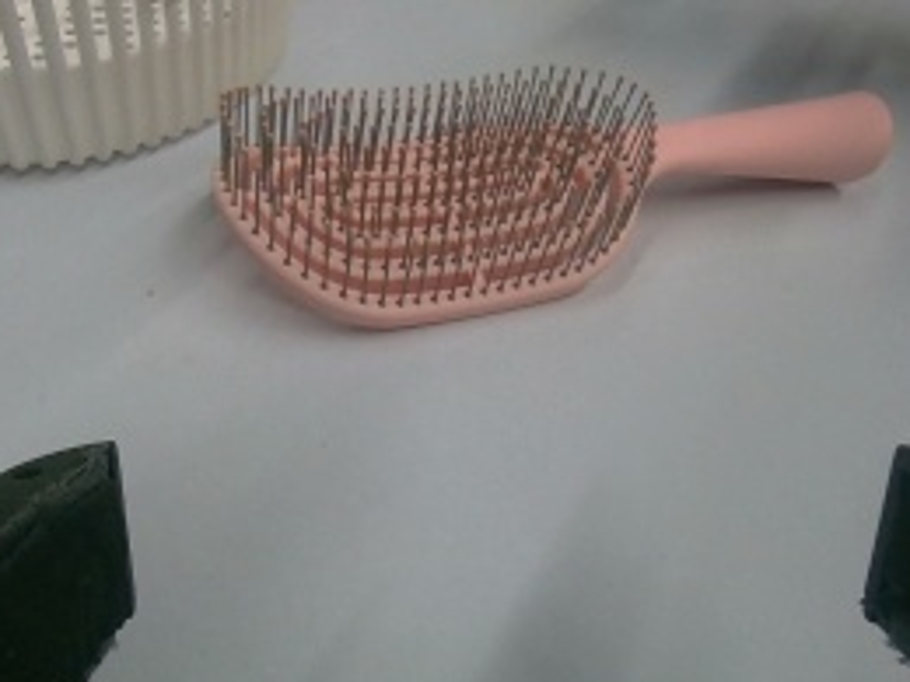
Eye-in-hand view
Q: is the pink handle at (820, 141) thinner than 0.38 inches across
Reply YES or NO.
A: NO
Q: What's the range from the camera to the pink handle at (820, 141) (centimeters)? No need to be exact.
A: 25 centimeters
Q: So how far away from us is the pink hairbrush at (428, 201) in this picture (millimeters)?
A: 209 millimeters
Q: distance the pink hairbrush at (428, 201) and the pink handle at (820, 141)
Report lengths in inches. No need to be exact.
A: 5 inches
